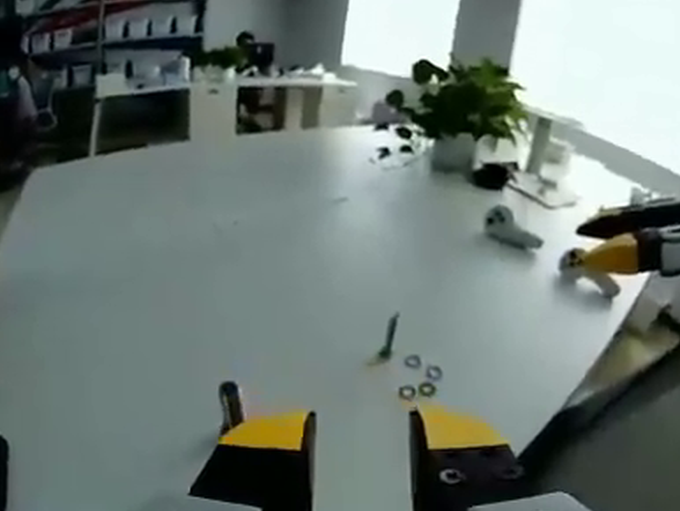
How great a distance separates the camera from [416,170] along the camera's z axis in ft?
3.356

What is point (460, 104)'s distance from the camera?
942mm

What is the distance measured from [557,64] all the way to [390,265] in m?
2.564

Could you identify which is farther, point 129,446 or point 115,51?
point 115,51

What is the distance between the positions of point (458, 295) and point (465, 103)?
25.82 inches

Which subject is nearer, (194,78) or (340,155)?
(340,155)

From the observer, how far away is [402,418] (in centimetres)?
33.5

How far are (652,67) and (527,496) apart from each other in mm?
2770

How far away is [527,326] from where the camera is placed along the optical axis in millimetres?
469

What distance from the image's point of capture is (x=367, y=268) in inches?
22.05

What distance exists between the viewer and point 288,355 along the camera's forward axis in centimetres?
39.6

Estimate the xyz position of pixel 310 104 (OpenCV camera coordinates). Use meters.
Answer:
(-0.301, -1.502, 3.524)

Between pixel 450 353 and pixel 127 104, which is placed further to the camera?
pixel 127 104

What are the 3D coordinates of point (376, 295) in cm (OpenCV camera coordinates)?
(4.9, 5.4, 50.4)

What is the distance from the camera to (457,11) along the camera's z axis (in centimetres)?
250.6

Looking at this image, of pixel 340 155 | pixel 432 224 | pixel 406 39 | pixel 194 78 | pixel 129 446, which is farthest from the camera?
pixel 406 39

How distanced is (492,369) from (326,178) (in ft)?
2.011

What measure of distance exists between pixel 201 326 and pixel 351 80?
429.1cm

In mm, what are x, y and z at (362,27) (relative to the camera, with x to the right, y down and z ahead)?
(232, -2663, 3787)

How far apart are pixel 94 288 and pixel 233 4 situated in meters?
5.704

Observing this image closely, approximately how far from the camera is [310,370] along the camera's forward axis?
0.379m

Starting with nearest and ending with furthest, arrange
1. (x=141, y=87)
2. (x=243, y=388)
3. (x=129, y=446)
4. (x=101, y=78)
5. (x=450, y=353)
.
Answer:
(x=129, y=446) < (x=243, y=388) < (x=450, y=353) < (x=101, y=78) < (x=141, y=87)

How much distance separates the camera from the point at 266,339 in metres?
0.412
